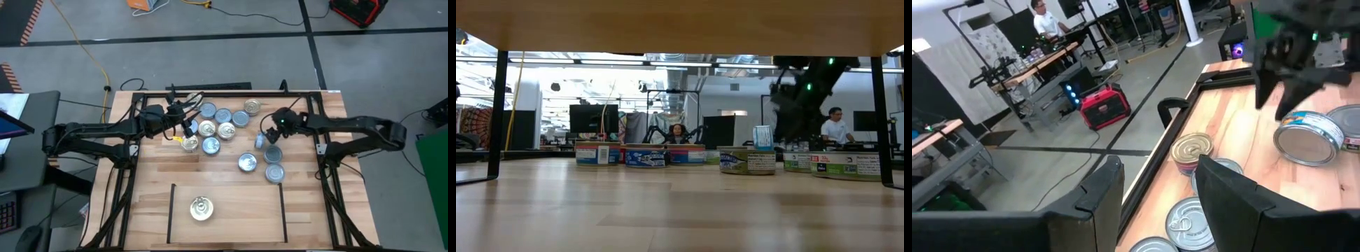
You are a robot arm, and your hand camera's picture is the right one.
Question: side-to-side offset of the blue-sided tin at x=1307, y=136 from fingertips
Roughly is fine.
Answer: Best guess: 236 mm right.

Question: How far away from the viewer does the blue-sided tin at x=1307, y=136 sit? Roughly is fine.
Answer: Depth: 327 mm.

